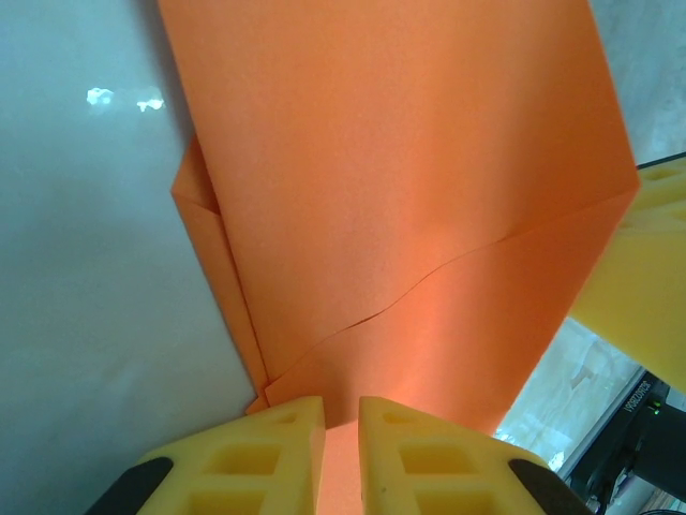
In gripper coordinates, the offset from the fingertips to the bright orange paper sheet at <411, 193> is 1 cm to the right, 5 cm up and 2 cm forward.
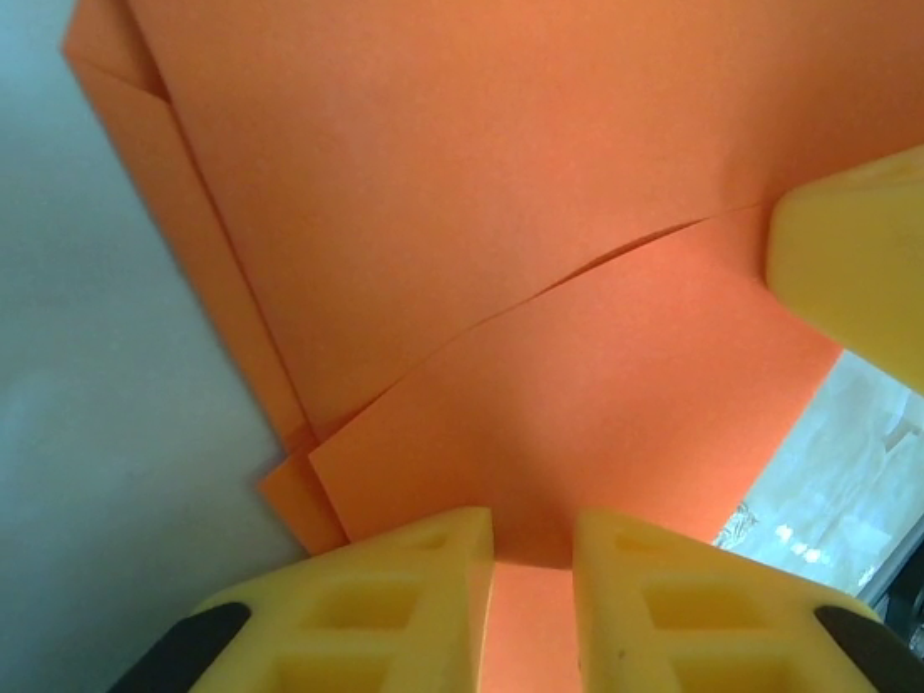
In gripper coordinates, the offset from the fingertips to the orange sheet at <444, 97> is 1 cm to the left, 6 cm up and 0 cm back.
